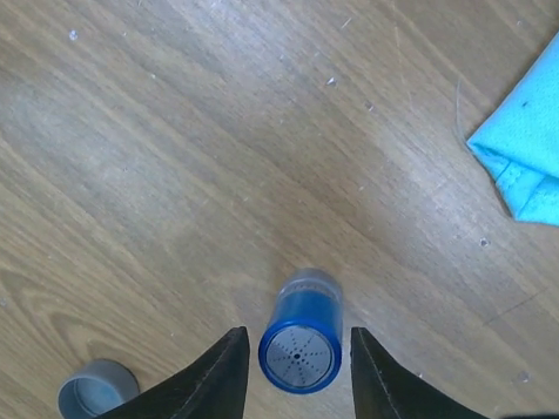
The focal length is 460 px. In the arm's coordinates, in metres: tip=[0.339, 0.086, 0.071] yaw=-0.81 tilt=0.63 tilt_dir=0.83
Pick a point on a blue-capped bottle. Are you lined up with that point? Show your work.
Blue-capped bottle: pixel (302, 346)
Spot straight below the gripper: (297, 338)
Offset right in the picture ≈ 0.001 m
Offset up in the picture ≈ -0.002 m
Picture right, in the arm's axes = (cos(yaw), sin(yaw)) = (cos(-0.81), sin(-0.81)) = (0.689, -0.724)
Picture up, in the arm's axes = (-sin(yaw), cos(yaw)) = (0.724, 0.689)
Move = offset right × picture right + offset up × picture up = 0.001 × (0.689, -0.724) + (-0.002) × (0.724, 0.689) = (-0.001, -0.002) m
Goal = tip + move = (0.339, 0.086) + (-0.001, -0.002) = (0.338, 0.084) m
Length of the move = √((-0.001)² + (-0.002)²) = 0.002 m
Lined up (within 0.02 m)? 0.002 < 0.02, so yes
